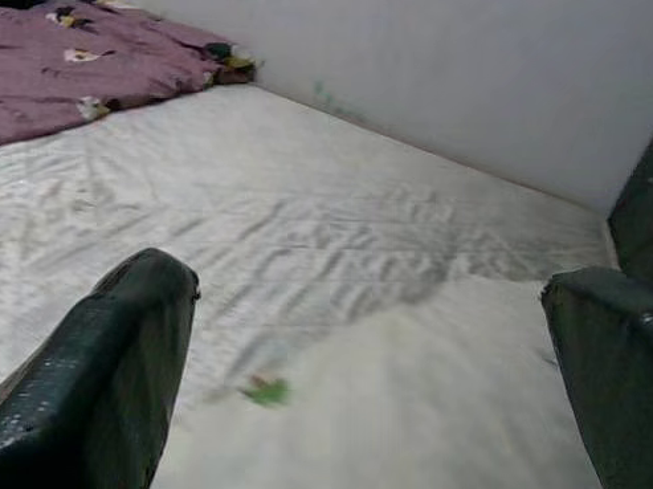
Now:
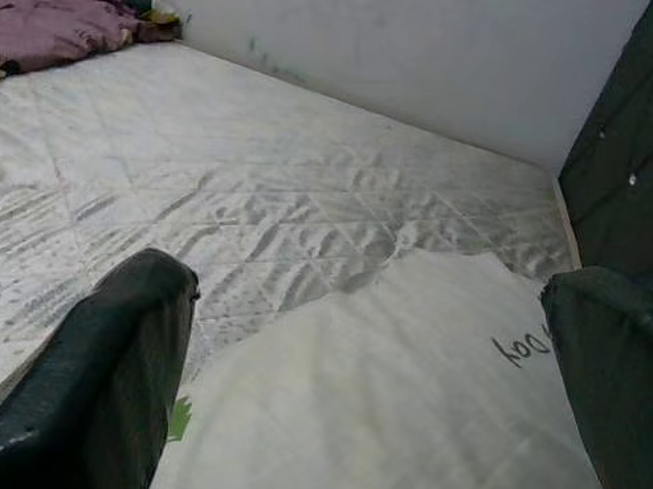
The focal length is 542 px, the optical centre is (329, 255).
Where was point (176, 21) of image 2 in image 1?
[251, 66]
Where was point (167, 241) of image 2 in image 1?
[249, 259]
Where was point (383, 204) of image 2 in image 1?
[437, 237]
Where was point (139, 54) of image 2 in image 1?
[218, 95]
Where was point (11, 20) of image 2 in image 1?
[113, 64]
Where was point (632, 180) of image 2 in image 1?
out of view
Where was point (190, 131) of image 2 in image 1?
[264, 164]
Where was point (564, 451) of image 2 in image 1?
hidden
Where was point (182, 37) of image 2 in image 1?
[255, 80]
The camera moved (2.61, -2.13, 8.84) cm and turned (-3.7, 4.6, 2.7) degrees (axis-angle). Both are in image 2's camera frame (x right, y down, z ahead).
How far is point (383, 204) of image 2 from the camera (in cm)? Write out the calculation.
Same point in image 1: (437, 237)
Lens distortion: small
Without the rotation = (437, 237) rotated by (3.7, -4.6, -2.7) degrees = (391, 198)
Shift in x = 391 − 383 = 8 px, too small to triangulate
Depth by eye ≈ 97.4 cm
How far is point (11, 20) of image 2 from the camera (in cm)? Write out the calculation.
Same point in image 1: (113, 64)
Lens distortion: small
Without the rotation = (113, 64) rotated by (3.7, -4.6, -2.7) degrees = (44, 28)
Shift in x = 44 − 11 = 33 px
Pixels from centre = 44 − 329 = -285 px
Depth = (focal length × move right − pixels from centre × move ahead) / shift = (542 × 2.61 − (-285) × 8.84) / 33 = (1414.62 − (-2519.4)) / 33 = 3934.02 / 33 = 119.2 cm
